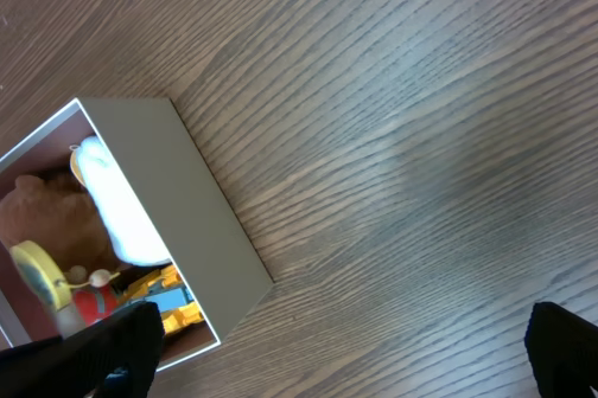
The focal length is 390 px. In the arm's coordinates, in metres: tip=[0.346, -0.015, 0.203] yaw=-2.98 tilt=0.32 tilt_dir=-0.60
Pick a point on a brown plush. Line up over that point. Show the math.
Brown plush: at (45, 213)
Where the gripper would land: (403, 173)
Error right in the image ≈ -0.284 m
Error up in the image ≈ -0.038 m
Image right, in the arm's axes = (cos(yaw), sin(yaw)) = (cos(-2.98), sin(-2.98)) = (-0.987, -0.161)
Image up, in the arm's axes = (-sin(yaw), cos(yaw)) = (0.161, -0.987)
Move = error right × image right + error up × image up = -0.284 × (-0.987, -0.161) + (-0.038) × (0.161, -0.987) = (0.274, 0.083) m
Target = tip + move = (0.346, -0.015) + (0.274, 0.083) = (0.620, 0.068) m
Distance to move = √(0.274² + 0.083²) = 0.286 m
Lined up before the move (within 0.02 m)? 0.286 ≥ 0.02, so no
